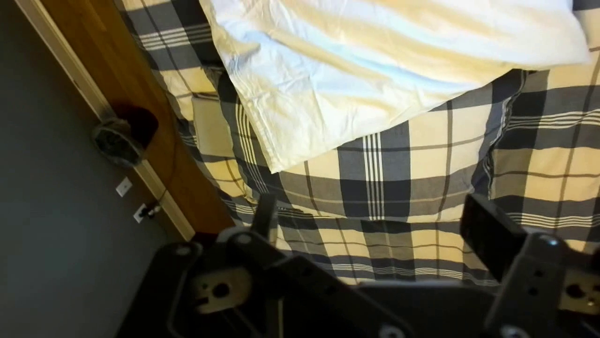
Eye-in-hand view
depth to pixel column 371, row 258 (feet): 4
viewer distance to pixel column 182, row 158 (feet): 7
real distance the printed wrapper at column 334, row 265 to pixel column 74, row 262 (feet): Not visible.
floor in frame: Yes.
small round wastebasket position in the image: column 142, row 125
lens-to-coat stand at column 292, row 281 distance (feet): Not in this picture.
